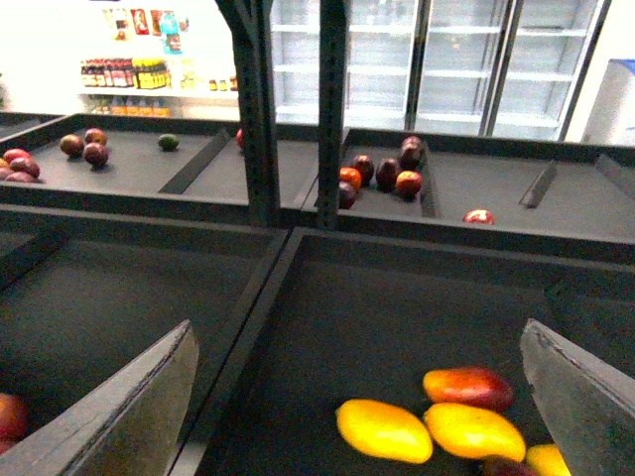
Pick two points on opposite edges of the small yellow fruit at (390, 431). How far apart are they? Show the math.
Real span: about 11.9 cm
Edge pixels: (337, 421), (431, 439)
Span in pixels = sqrt((431 - 337)^2 + (439 - 421)^2) = 96 px
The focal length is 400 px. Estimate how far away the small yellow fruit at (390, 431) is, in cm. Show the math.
Distance from the camera = focal length * real span / span in pixels = 400 * 11.9 / 96 = 49.6 cm
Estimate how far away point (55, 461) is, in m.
0.059
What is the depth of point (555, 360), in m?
0.087
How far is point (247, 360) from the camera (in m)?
0.572
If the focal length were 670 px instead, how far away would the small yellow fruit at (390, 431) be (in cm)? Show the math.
Distance from the camera = focal length * real span / span in pixels = 670 * 11.9 / 96 = 83.1 cm
